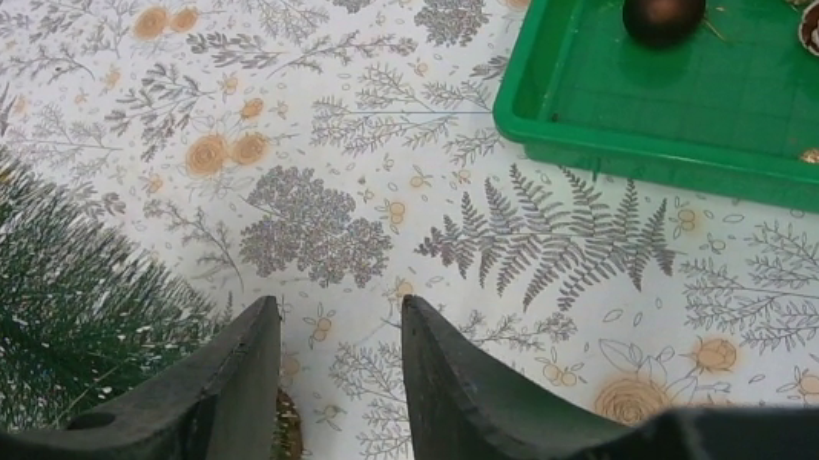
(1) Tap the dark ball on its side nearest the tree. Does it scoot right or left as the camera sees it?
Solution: Right.
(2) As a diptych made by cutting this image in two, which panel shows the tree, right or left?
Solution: Left.
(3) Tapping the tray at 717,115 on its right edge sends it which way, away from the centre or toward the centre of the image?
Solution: Toward the centre.
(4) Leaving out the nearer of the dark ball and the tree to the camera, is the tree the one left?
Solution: No.
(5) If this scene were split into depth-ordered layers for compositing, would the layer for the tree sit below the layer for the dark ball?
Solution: No.
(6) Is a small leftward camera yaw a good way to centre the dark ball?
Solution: No.
